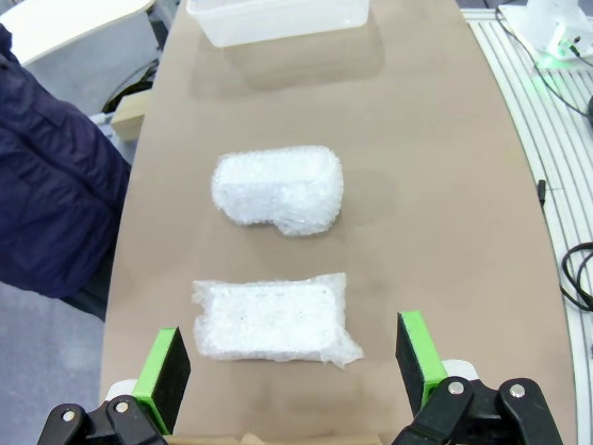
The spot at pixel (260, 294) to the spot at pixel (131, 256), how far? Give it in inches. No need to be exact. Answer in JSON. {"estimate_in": 9}
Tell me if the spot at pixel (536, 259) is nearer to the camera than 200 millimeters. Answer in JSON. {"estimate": false}
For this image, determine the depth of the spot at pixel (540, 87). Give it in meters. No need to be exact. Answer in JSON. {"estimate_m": 0.68}
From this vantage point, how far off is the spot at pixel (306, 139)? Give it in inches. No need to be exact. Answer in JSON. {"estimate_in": 22}
